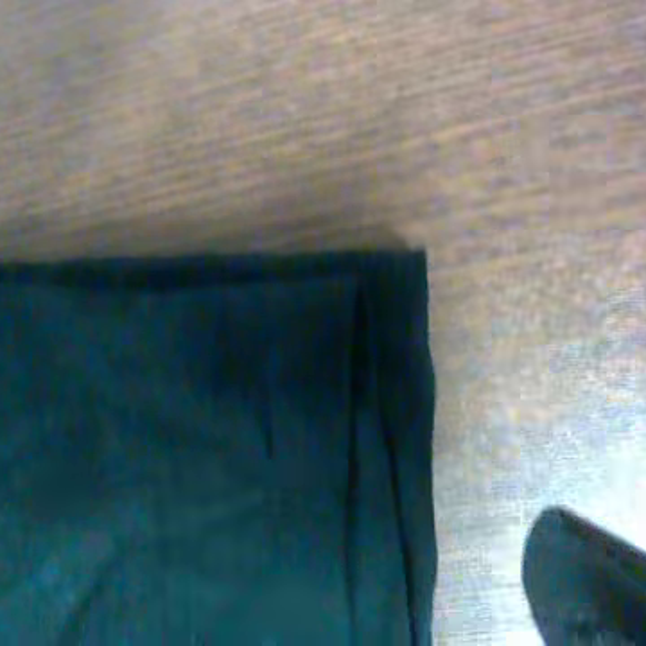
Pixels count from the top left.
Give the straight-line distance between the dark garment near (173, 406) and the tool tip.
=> Straight-line range from the fingertips to the dark garment near (173, 406): 6.4 cm.
